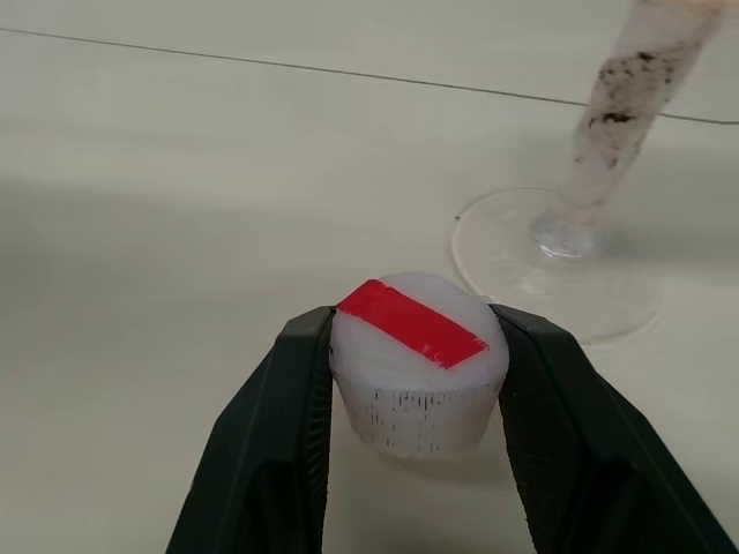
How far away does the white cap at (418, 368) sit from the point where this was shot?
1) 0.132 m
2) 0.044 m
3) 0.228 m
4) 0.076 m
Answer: 4
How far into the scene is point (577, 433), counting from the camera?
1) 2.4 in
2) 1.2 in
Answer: 1
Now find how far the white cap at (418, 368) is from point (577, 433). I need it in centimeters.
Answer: 2.5 cm.
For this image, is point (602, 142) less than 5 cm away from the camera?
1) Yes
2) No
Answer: 2
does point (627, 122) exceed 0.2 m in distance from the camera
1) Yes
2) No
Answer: 2
